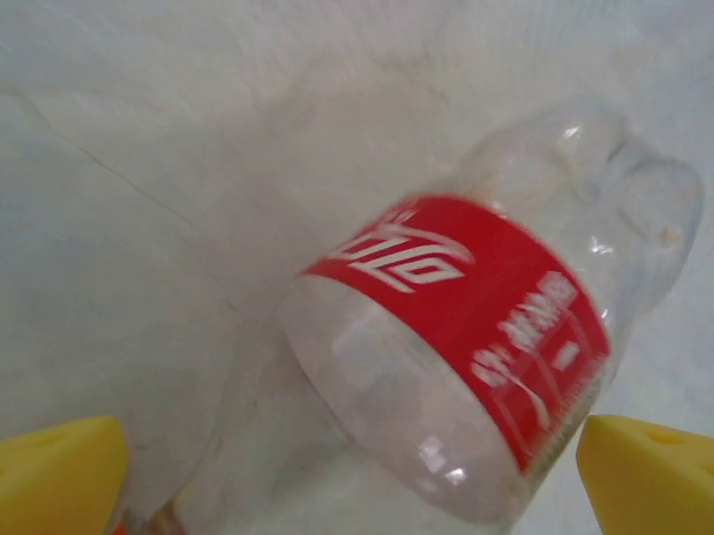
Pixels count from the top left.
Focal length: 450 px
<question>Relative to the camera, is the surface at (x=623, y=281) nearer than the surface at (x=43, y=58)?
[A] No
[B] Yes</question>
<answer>A</answer>
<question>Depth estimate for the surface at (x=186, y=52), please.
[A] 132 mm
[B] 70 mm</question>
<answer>A</answer>
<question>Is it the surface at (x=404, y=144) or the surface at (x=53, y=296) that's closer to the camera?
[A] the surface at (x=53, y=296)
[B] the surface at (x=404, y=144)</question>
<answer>A</answer>
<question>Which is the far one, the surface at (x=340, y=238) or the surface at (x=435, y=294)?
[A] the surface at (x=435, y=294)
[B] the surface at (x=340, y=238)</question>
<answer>B</answer>
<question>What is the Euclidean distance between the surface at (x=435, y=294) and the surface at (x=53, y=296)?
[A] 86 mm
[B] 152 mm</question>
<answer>A</answer>
